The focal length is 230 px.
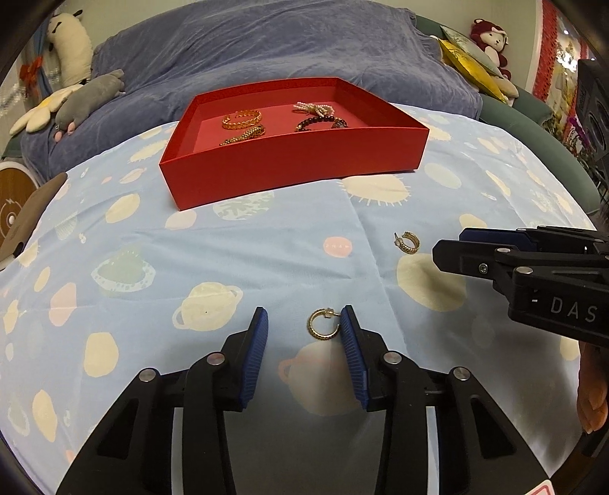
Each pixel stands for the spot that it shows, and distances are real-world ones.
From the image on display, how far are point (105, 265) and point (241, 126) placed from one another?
0.242 meters

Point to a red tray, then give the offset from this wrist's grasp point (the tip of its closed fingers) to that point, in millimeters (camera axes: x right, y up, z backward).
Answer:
(289, 171), offset (-13, 104, -55)

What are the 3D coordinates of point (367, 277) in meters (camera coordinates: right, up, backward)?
(0.038, -0.013, -0.142)

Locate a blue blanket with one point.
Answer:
(267, 50)

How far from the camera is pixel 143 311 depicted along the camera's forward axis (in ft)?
0.404

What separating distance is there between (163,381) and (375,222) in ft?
0.542

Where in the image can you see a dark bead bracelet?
[320,124]

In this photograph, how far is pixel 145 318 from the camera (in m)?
0.120

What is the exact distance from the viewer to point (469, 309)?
0.410 ft

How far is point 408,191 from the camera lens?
19.8 cm

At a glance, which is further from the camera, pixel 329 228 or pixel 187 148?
pixel 187 148

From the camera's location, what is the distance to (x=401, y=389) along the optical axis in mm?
60

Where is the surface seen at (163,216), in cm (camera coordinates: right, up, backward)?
(-12.4, 3.4, -17.6)

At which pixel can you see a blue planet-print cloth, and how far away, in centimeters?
(267, 248), 15.5 centimeters

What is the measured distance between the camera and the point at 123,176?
0.224 m

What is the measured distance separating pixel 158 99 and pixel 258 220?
2.683ft

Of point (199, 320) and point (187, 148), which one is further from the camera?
point (187, 148)

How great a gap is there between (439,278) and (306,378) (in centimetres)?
10.6

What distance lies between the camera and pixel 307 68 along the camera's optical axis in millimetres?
643

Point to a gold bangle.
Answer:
(244, 119)

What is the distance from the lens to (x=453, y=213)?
183mm

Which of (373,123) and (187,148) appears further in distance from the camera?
(373,123)
